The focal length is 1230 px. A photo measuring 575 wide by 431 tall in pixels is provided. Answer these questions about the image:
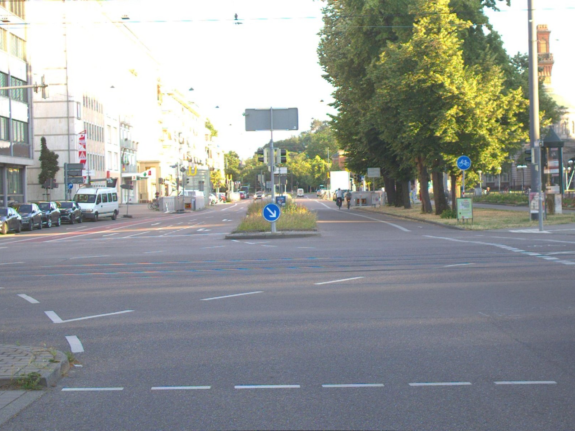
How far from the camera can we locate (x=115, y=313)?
1596cm

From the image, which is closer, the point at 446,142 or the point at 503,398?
the point at 503,398

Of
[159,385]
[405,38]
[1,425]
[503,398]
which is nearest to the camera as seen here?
[1,425]

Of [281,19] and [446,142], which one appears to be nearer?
[281,19]

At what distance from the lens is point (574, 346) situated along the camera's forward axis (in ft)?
41.0

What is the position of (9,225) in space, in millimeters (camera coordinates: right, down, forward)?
(-14457, 508, 64222)

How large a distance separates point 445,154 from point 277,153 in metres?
18.6

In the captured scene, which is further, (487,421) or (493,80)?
(493,80)

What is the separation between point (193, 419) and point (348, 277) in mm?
12474

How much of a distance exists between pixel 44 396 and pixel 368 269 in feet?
44.9

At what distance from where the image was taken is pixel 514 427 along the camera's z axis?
830 centimetres

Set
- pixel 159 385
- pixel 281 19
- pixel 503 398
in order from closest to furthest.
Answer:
pixel 503 398
pixel 159 385
pixel 281 19

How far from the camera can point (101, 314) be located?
1598cm

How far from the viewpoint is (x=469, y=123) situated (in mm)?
60237

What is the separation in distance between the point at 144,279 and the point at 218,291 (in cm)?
334

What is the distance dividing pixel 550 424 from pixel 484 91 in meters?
49.5

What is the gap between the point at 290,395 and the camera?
9.64 m

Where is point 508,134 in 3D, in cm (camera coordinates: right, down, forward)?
(1076, -391, 5980)

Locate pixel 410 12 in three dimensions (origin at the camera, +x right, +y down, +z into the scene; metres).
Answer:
(6.73, -11.08, 67.41)

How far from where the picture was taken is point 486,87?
2226 inches

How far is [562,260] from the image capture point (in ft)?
78.9

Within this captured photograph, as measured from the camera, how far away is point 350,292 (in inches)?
723

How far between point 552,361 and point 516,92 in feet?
171
